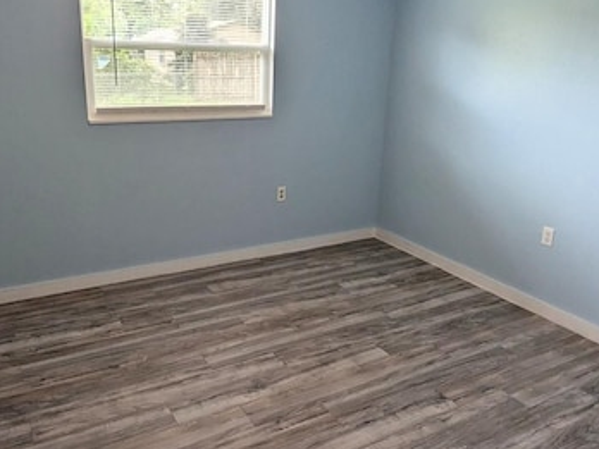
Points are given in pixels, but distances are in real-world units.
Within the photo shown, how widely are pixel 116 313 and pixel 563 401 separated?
242 cm

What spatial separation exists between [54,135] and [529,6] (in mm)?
2936

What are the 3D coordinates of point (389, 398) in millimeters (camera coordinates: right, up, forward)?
(418, -812, 2487)

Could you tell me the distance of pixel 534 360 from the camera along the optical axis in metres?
2.86

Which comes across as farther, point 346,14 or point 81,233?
point 346,14

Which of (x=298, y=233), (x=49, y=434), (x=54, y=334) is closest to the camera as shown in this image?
(x=49, y=434)

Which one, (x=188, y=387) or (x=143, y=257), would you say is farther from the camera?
(x=143, y=257)

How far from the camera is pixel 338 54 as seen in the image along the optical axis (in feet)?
12.9

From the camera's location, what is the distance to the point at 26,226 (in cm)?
309

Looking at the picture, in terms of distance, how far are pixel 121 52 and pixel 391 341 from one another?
2.34 metres

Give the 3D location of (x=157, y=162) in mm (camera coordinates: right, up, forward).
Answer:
(-948, 414, 3414)

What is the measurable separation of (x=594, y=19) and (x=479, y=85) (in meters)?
0.79

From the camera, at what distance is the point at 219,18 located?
339cm

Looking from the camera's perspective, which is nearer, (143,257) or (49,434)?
(49,434)

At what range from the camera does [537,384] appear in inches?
105

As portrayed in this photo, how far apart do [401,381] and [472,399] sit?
12.9 inches

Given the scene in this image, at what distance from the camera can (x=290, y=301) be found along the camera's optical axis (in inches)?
132

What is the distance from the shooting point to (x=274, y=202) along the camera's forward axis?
4.00 meters

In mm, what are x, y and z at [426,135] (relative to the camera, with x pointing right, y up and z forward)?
(953, 683, 3999)

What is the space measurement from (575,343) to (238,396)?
1960 millimetres

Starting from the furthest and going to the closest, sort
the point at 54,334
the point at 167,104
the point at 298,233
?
the point at 298,233 > the point at 167,104 > the point at 54,334

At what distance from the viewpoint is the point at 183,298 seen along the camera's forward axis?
3.33 m

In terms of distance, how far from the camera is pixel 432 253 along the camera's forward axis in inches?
161
